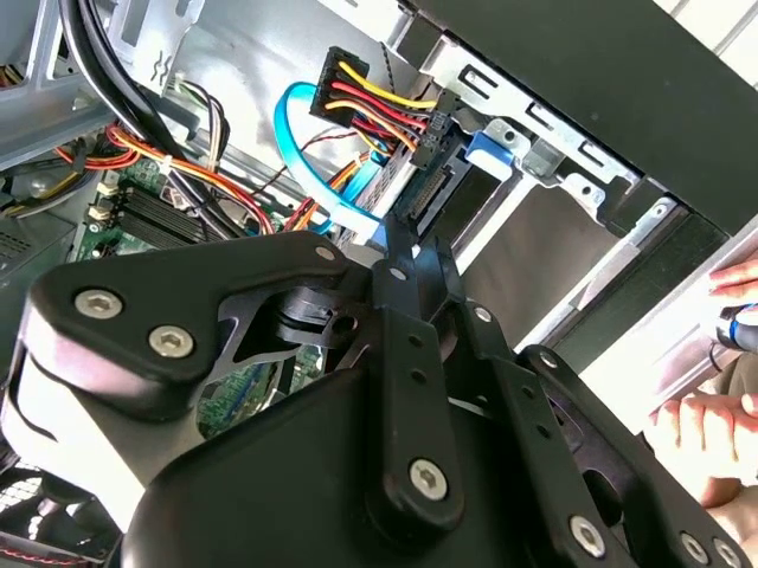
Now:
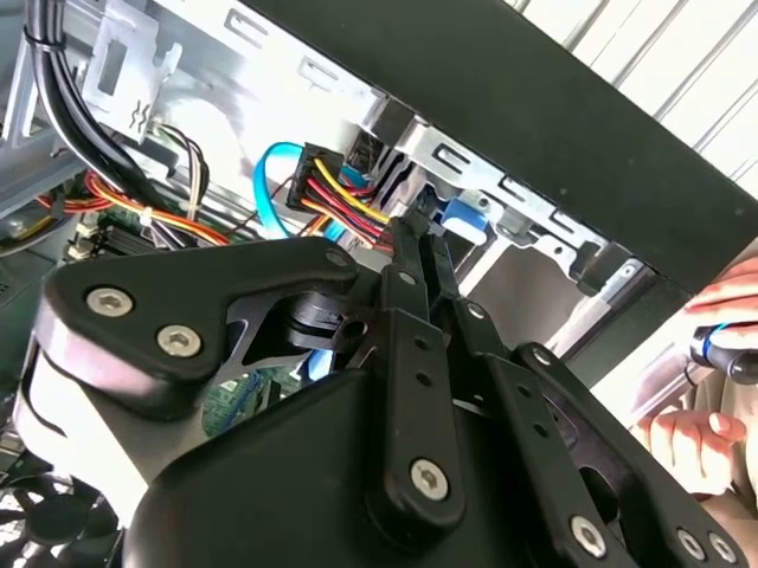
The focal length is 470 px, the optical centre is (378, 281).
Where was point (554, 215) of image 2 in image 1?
[584, 147]
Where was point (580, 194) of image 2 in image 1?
[613, 121]
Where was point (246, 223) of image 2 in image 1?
[265, 188]
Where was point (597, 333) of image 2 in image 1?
[625, 278]
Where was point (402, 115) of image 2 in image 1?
[428, 33]
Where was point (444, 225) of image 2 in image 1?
[469, 159]
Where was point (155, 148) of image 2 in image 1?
[176, 109]
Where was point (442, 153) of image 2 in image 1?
[469, 75]
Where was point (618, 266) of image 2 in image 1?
[649, 206]
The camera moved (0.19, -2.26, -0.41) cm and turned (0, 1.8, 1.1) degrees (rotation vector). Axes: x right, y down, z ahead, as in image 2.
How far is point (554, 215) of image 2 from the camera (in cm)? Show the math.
Same point in image 1: (584, 147)
Lens distortion: small
Corrected for the turn = (584, 147) rotated by (0, -1.8, -1.1) degrees = (564, 145)
Disparity in y = 145 - 215 = -70 px
Pixels from centre = 145 - 281 = -136 px
Depth = (focal length * move down - pixels from centre * move ahead) / disparity = (470 * (-2.26) - (-136) * (-0.41)) / (-70) = (-1062.2 - 55.76) / (-70) = -1117.96 / (-70) = 16.0 cm
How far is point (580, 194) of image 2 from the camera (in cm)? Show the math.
Same point in image 1: (613, 121)
Lens distortion: small
Corrected for the turn = (613, 121) rotated by (0, -1.8, -1.1) degrees = (592, 119)
Disparity in y = 119 - 194 = -75 px
Pixels from centre = 119 - 281 = -162 px
Depth = (focal length * move down - pixels from centre * move ahead) / disparity = (470 * (-2.26) - (-162) * (-0.41)) / (-75) = (-1062.2 - 66.42) / (-75) = -1128.62 / (-75) = 15.0 cm
